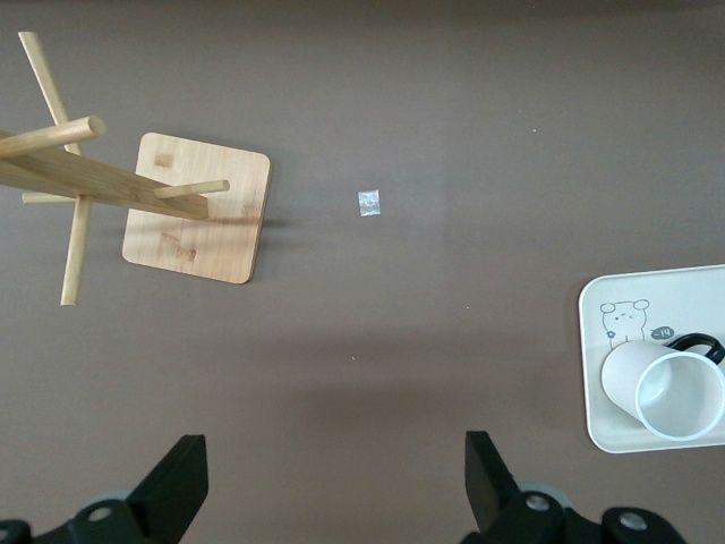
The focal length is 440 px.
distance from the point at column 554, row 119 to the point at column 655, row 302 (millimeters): 252
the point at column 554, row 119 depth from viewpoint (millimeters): 520
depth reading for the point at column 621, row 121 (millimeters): 519
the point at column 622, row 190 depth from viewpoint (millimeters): 523
